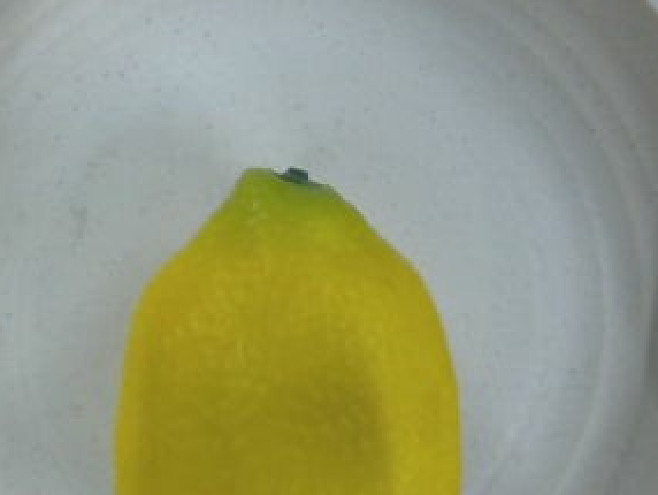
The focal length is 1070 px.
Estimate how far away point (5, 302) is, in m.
0.223
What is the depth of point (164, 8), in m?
0.222
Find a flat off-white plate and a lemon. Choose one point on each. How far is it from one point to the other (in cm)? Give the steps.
Flat off-white plate: at (37, 74), depth ≈ 21.9 cm
Lemon: at (291, 443), depth ≈ 17.0 cm
Gap in the image plane ≈ 7.9 cm
Depth gap = 21.9 - 17.0 = 4.9 cm
Total distance = √(gap in the image plane² + depth gap²) = √(7.9² + 4.9²) = 9.3 cm
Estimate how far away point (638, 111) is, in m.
0.223
